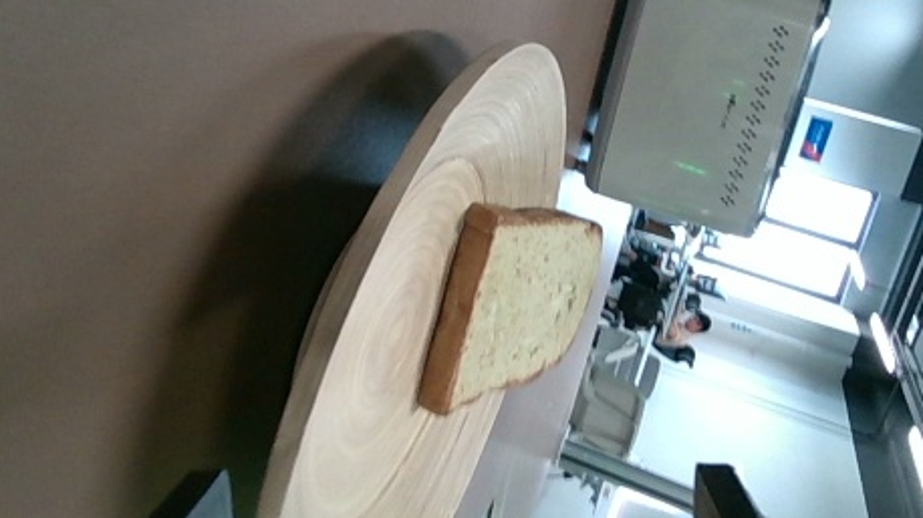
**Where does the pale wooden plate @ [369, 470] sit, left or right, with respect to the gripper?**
Going by the photo, left.

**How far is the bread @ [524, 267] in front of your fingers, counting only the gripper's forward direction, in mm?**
Looks like 248 mm.

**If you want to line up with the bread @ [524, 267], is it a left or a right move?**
My answer: right.

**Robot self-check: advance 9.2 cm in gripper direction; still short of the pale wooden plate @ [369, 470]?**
Yes.

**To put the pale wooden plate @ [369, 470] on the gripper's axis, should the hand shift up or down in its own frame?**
The gripper should go down.

